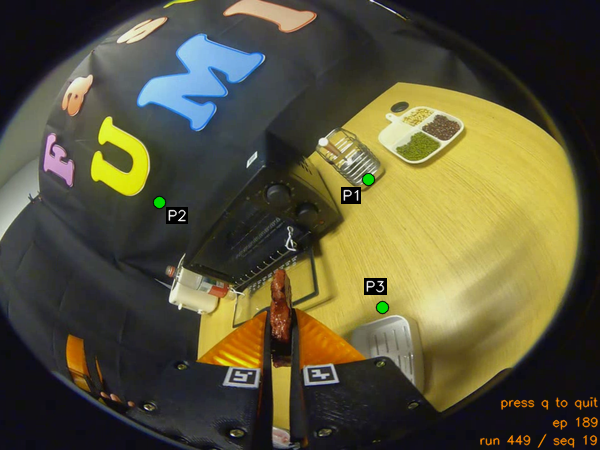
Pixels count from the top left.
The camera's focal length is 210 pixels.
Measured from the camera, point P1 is 33.8 centimetres away.
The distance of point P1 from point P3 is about 24.1 centimetres.
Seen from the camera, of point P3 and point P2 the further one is point P2.
